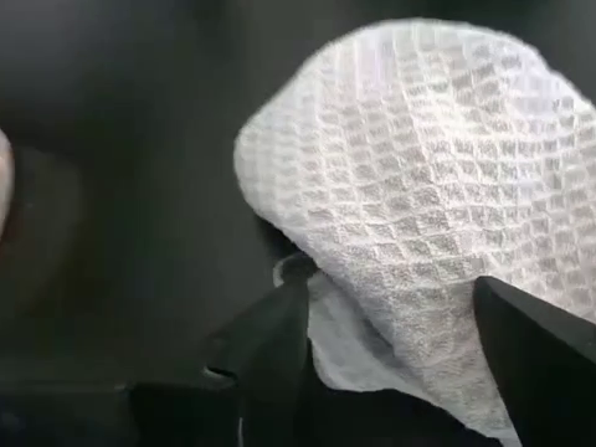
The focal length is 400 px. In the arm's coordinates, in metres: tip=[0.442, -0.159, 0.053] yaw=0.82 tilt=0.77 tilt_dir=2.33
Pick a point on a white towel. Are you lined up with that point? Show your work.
White towel: pixel (365, 335)
Going straight down, the gripper lands at: (392, 297)
Error right in the image ≈ -0.005 m
Error up in the image ≈ -0.006 m
Image right, in the arm's axes = (cos(yaw), sin(yaw)) = (cos(0.82), sin(0.82)) = (0.682, 0.731)
Image up, in the arm's axes = (-sin(yaw), cos(yaw)) = (-0.731, 0.682)
Move = error right × image right + error up × image up = -0.005 × (0.682, 0.731) + (-0.006) × (-0.731, 0.682) = (0.001, -0.008) m
Goal = tip + move = (0.442, -0.159) + (0.001, -0.008) = (0.443, -0.167) m
Distance to move = √(0.001² + (-0.008)²) = 0.008 m
Lined up (within 0.02 m)? 0.008 < 0.02, so yes
